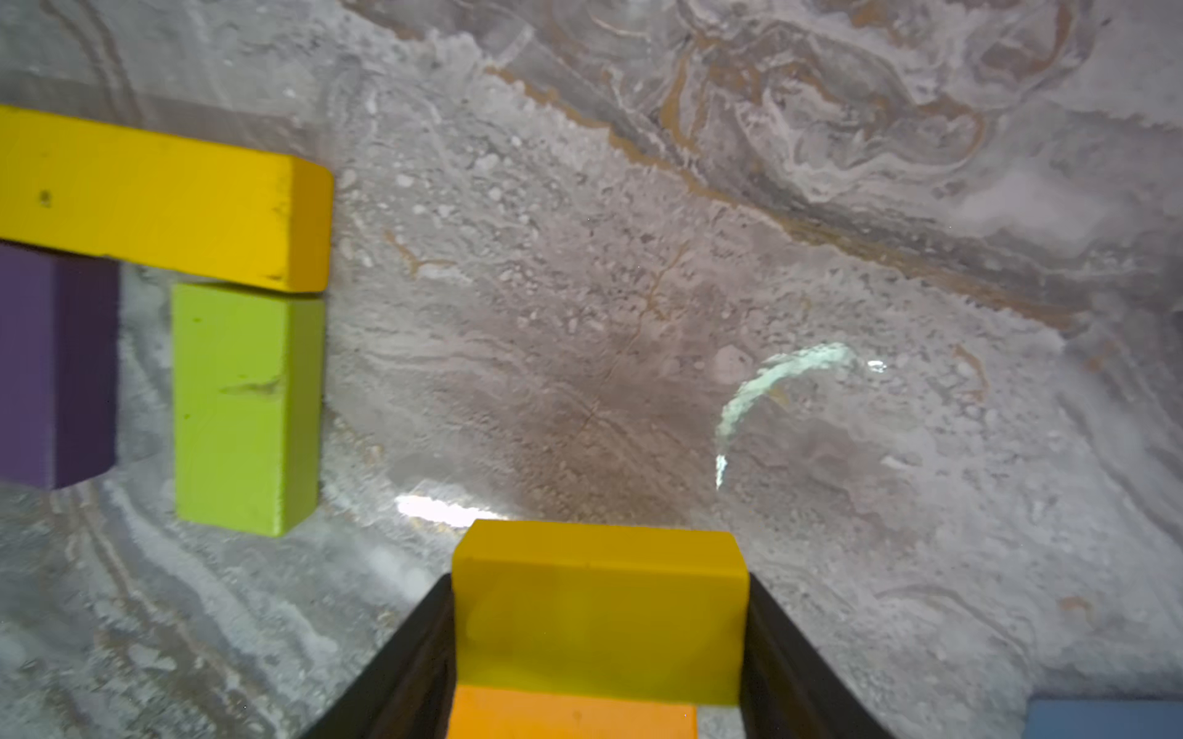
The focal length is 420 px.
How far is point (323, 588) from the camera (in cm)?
13.0
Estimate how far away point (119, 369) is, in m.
0.121
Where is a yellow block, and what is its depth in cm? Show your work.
Position in the image: (178, 204)
Endpoints: (151, 265), (173, 136)
Span in the image = √((173 − 151)² + (265 − 136)²) = 131 px
Actual span ≈ 2.9 cm
Distance = focal length × actual span ÷ span in the image = 420 × 2.9 ÷ 131 = 9.3 cm
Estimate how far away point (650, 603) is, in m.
0.082
